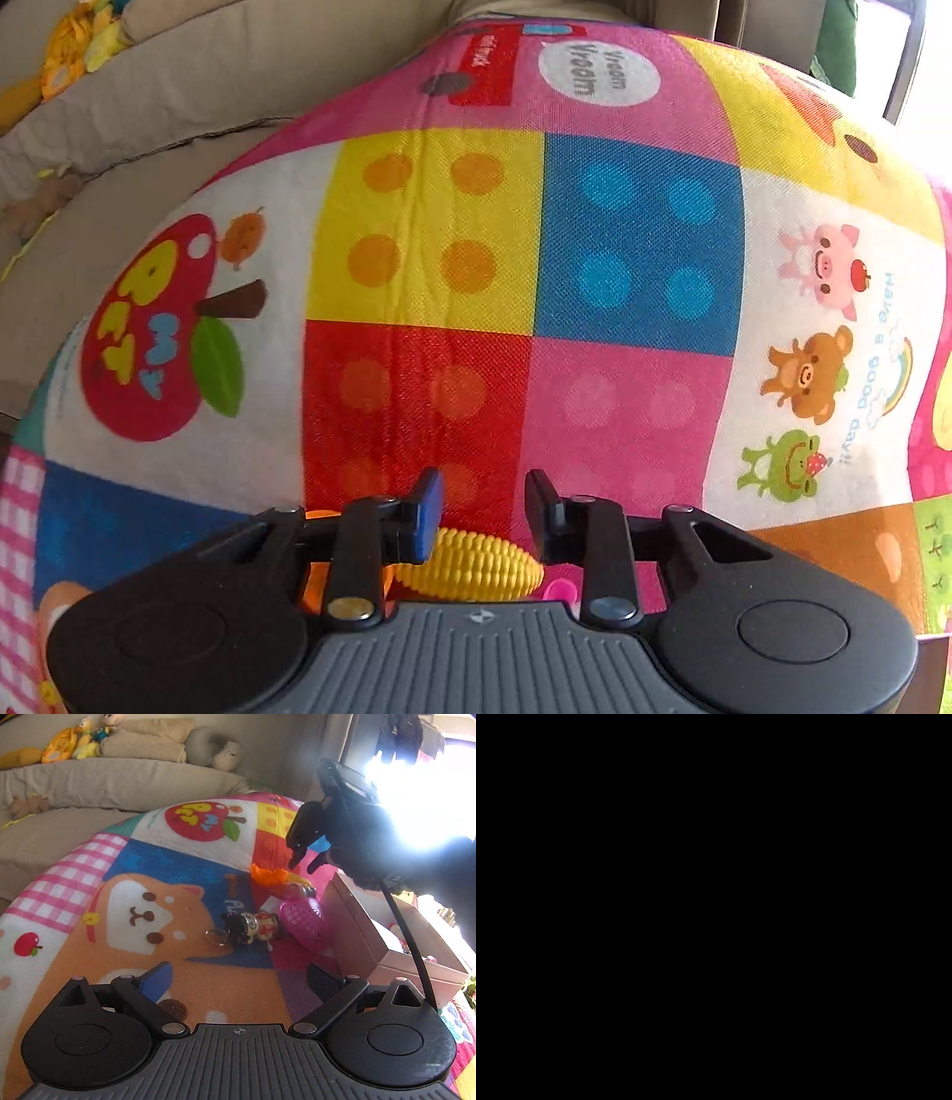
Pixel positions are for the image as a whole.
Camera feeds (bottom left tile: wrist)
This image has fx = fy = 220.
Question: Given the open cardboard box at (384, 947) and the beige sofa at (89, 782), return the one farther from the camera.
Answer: the beige sofa

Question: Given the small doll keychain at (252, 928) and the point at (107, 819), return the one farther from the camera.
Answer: the point at (107, 819)

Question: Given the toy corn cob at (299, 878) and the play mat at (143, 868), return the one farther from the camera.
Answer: the toy corn cob

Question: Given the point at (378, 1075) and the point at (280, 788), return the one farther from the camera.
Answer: the point at (280, 788)

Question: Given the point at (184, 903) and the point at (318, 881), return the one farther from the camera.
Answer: the point at (318, 881)

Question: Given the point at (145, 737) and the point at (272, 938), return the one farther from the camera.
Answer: the point at (145, 737)

